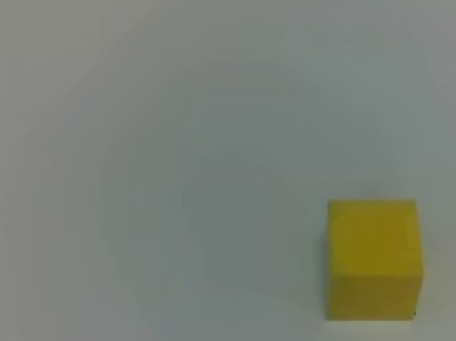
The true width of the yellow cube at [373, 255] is 4 centimeters.
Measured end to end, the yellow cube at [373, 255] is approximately 6 centimeters.
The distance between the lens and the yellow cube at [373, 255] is 36 centimeters.
